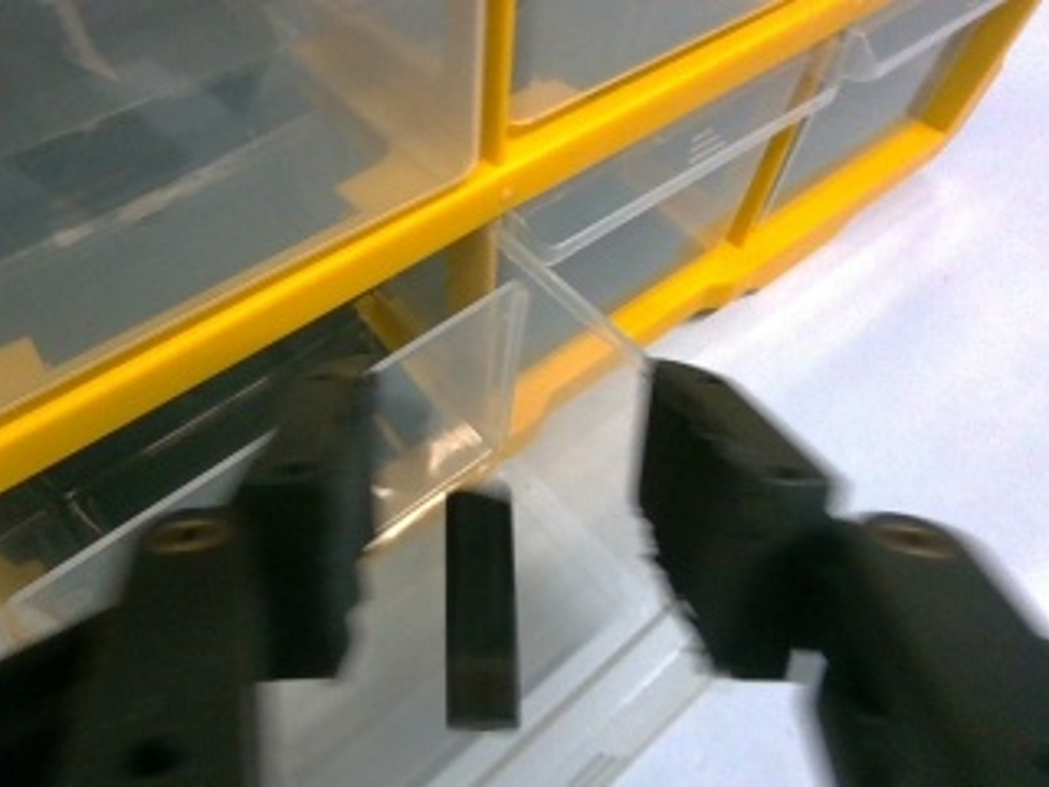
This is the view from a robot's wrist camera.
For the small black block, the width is 0.7 inches.
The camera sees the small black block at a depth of 6.9 inches.
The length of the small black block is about 2.4 inches.
